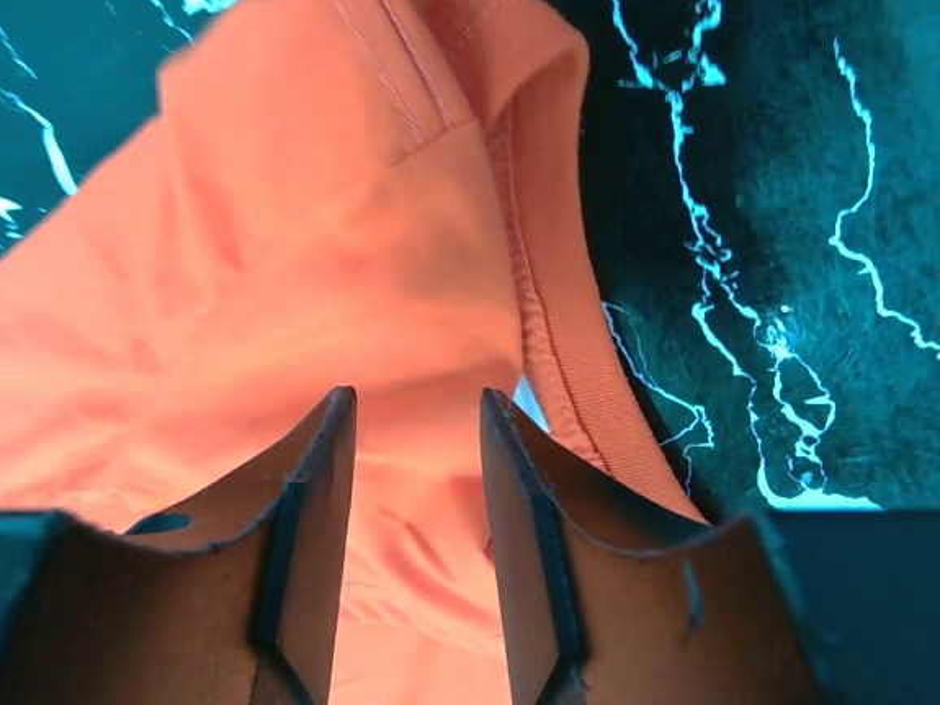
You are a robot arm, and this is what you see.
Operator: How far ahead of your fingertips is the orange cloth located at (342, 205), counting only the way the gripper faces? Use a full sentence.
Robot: Along where the gripper points, the separation between its tips and the orange cloth located at (342, 205) is 46 mm.
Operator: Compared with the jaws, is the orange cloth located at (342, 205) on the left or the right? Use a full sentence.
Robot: The side of the gripper that the orange cloth located at (342, 205) is on is the left.
